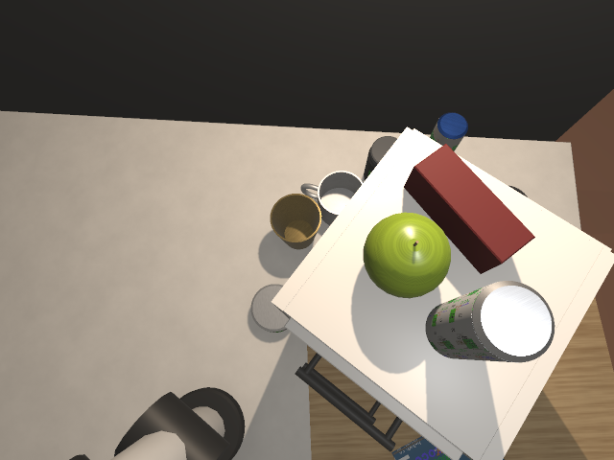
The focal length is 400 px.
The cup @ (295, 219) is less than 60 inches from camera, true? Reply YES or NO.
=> YES
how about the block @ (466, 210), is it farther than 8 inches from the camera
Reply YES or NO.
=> YES
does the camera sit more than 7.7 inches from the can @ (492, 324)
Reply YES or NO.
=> YES
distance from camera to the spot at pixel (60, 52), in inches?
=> 30 inches
